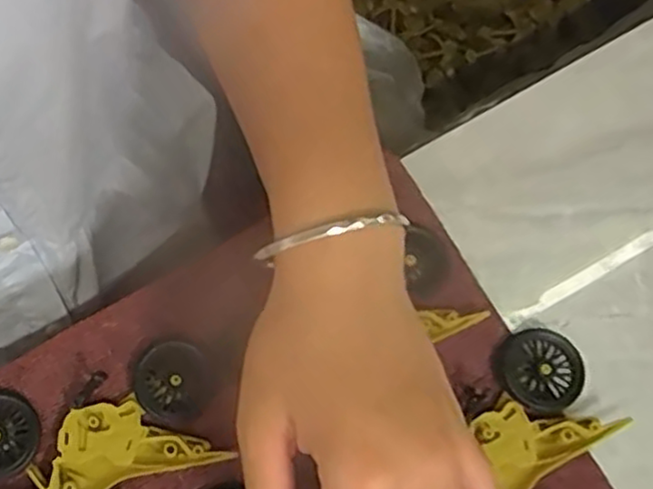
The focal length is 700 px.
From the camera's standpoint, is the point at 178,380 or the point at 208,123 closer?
the point at 178,380

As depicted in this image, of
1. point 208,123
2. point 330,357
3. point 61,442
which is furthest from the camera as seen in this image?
point 208,123

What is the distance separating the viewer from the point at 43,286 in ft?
1.20

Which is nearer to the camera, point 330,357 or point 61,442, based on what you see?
point 330,357

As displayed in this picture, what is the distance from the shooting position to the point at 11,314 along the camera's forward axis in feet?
1.22

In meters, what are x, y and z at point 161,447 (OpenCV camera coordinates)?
(-0.073, 0.090, 0.298)

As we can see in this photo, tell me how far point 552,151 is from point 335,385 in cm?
21.7

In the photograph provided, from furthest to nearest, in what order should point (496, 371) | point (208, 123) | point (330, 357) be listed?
point (208, 123), point (496, 371), point (330, 357)

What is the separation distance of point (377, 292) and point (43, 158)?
15.0cm

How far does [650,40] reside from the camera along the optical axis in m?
0.42

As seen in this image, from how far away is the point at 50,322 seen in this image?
389 millimetres

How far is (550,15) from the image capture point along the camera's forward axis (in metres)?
0.84

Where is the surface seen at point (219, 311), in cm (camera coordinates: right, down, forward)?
(-4.9, 3.1, 31.1)

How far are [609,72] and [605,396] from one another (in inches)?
6.70

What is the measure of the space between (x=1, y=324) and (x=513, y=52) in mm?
637

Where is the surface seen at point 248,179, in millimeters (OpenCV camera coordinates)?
(-63, -50, 546)

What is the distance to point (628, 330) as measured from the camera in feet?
1.24

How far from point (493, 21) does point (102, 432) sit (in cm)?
68.5

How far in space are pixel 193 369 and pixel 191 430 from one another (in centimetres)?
2.7

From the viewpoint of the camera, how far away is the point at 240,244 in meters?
0.31

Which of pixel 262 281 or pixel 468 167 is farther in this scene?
pixel 468 167

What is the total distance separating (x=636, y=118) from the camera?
41.0 centimetres

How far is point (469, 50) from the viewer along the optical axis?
0.82 m
